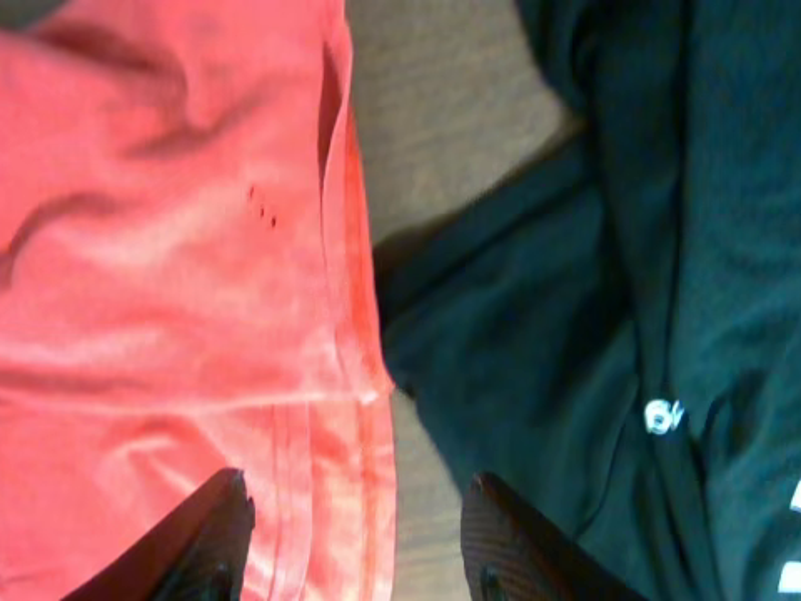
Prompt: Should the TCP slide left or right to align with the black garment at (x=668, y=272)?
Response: Right for the black garment at (x=668, y=272).

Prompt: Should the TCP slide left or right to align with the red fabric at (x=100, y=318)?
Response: Left for the red fabric at (x=100, y=318).

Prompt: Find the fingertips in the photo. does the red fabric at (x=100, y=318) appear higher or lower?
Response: In the photo, the red fabric at (x=100, y=318) appears higher than the fingertips.

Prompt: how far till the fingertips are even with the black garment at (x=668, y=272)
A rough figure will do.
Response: Approximately 4 in.

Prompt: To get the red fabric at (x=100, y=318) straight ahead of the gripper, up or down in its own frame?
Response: Move the gripper down.

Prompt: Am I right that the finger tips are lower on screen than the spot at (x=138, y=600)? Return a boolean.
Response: False.

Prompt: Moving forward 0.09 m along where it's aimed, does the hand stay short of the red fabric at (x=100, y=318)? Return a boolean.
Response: True

